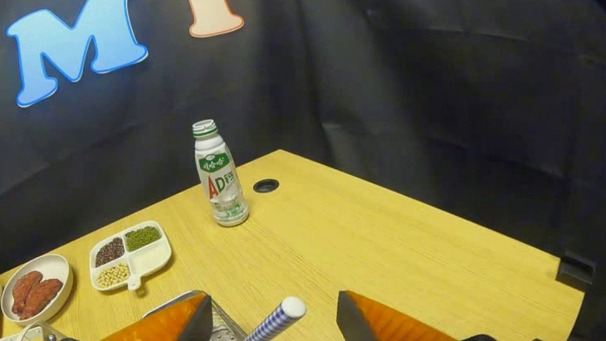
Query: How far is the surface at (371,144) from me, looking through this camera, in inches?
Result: 33.5 in.
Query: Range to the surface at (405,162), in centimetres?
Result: 80.2 cm.
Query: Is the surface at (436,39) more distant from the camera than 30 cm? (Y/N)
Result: Y.
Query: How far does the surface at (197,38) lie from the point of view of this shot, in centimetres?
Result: 64.0 cm.
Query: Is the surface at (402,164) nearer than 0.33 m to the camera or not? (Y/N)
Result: N.
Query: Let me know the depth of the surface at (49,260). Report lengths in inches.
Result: 12.8 in.
